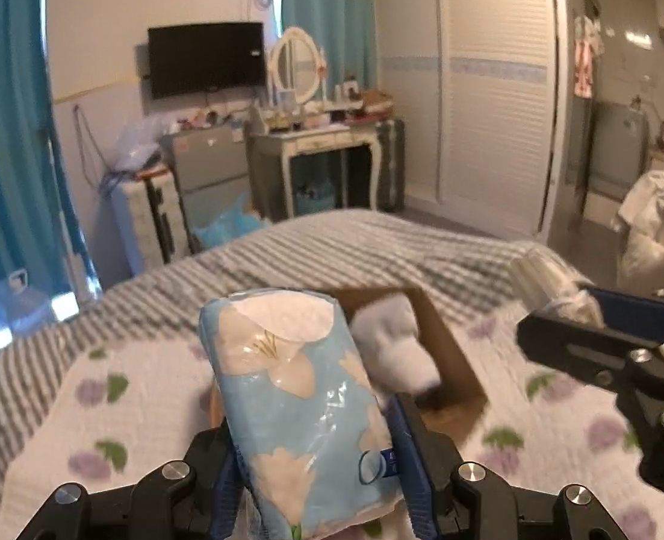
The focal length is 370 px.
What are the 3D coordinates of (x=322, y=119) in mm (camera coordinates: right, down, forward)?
(-51, -941, 2192)

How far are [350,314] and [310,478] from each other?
33.0 centimetres

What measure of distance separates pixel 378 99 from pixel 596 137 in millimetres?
1896

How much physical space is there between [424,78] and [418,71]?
7.6cm

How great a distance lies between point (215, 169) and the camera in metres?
1.81

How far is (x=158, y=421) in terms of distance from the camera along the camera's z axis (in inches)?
13.47

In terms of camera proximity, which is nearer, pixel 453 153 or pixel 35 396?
pixel 35 396

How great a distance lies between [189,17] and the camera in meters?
1.67

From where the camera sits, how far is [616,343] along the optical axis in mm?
86

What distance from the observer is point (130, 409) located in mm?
347

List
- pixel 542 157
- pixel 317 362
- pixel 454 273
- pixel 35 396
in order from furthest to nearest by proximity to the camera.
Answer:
pixel 542 157 → pixel 454 273 → pixel 35 396 → pixel 317 362

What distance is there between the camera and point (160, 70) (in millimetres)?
1661

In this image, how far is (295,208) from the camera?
223.6 centimetres

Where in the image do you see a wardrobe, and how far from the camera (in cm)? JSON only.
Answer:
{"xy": [493, 83], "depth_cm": 195.9}

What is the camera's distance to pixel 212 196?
6.051 feet

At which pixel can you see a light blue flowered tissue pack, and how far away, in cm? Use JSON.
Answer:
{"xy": [301, 414], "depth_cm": 8.8}

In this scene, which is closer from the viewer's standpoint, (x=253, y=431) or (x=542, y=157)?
(x=253, y=431)

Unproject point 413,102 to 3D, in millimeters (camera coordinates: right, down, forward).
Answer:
(603, -1238, 2502)

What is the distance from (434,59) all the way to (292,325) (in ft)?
8.79
